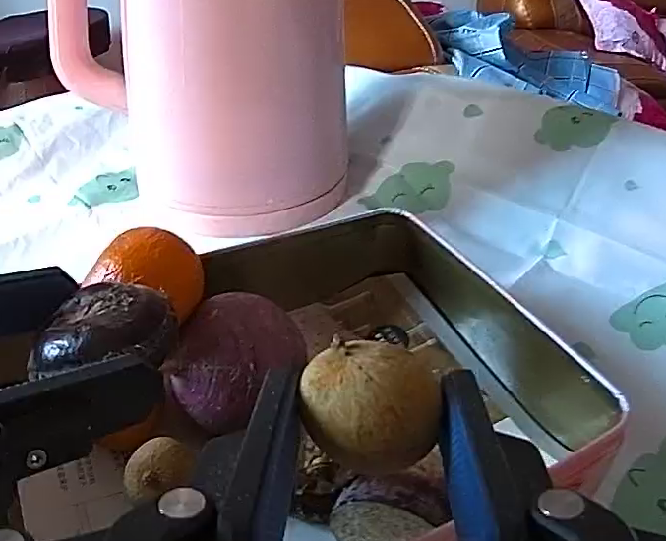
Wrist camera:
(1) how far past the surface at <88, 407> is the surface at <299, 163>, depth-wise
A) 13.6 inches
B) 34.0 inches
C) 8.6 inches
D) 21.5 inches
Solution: C
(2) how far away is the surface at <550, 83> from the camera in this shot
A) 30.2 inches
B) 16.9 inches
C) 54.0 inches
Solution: C
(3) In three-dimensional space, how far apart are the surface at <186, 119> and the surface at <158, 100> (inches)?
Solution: 0.8 inches.
